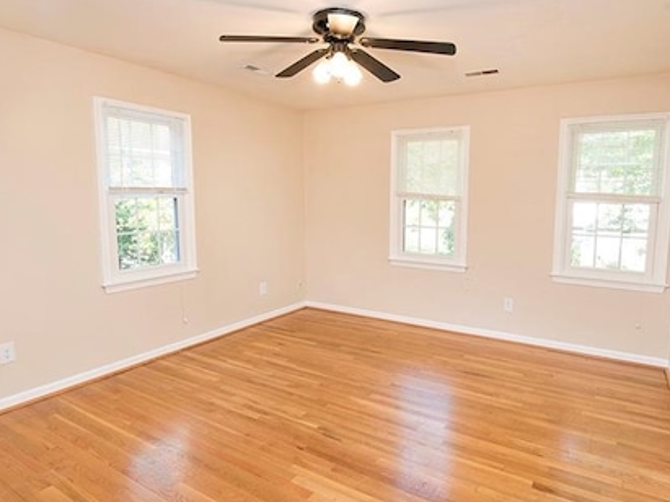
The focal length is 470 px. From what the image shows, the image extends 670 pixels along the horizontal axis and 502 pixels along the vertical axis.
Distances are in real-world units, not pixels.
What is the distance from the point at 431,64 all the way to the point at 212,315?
117 inches

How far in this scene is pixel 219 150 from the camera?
4.61 meters

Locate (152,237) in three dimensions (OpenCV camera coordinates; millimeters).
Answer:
(-1560, -109, 4123)

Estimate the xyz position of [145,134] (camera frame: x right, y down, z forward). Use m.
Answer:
(-1.55, -0.95, 4.00)

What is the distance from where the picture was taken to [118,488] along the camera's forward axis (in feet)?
7.34

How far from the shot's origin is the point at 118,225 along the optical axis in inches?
151

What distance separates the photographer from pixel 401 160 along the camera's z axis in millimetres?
5080

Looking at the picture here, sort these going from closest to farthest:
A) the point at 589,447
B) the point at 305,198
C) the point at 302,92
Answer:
1. the point at 589,447
2. the point at 302,92
3. the point at 305,198

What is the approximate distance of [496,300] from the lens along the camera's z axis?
4.57m

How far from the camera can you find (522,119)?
430cm

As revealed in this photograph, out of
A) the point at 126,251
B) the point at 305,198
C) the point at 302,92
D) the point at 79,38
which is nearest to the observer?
the point at 79,38

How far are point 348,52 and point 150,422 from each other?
8.16 feet

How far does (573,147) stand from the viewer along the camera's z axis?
4128 mm

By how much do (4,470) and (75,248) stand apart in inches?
62.6

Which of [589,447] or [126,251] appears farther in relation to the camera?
[126,251]

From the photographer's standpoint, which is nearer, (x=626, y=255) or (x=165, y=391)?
(x=165, y=391)

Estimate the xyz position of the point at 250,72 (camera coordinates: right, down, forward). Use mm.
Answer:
(-684, -1440, 3961)

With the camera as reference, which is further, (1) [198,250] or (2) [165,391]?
(1) [198,250]

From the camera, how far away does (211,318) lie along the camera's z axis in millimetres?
4629

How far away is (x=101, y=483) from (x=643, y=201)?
13.9 ft

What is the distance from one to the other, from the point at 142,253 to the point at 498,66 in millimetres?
3208

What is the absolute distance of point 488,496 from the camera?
213 cm

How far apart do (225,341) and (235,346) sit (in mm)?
199
